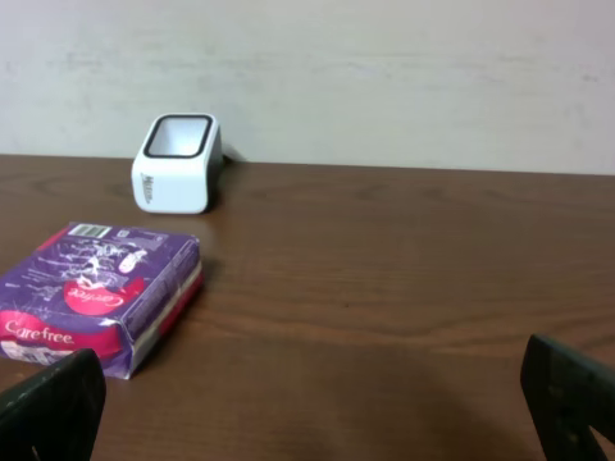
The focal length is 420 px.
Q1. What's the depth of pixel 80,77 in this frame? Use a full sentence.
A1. The distance from the camera to pixel 80,77 comes out to 58 centimetres.

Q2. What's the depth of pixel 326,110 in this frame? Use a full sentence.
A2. The distance from the camera to pixel 326,110 comes out to 57 centimetres.

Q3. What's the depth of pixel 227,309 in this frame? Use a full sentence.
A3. The distance from the camera to pixel 227,309 comes out to 35 centimetres.

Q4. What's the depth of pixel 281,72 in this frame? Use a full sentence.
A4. The distance from the camera to pixel 281,72 comes out to 55 centimetres.

